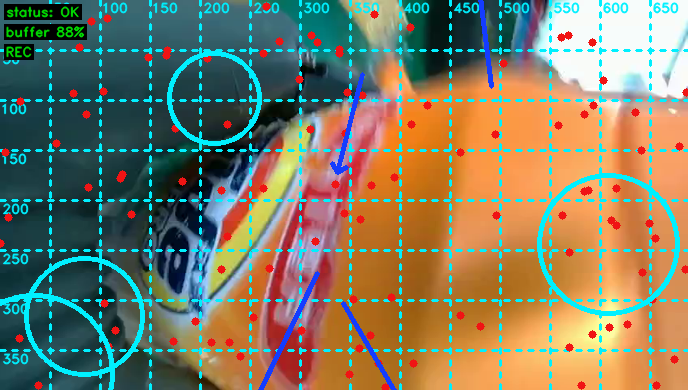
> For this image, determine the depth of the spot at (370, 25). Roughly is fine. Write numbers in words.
forty-four centimetres
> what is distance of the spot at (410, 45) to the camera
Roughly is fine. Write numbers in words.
seventy-one centimetres
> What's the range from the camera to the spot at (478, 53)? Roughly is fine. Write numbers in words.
seventy-seven centimetres
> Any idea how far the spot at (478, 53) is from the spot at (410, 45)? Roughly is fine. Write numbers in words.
eighteen centimetres
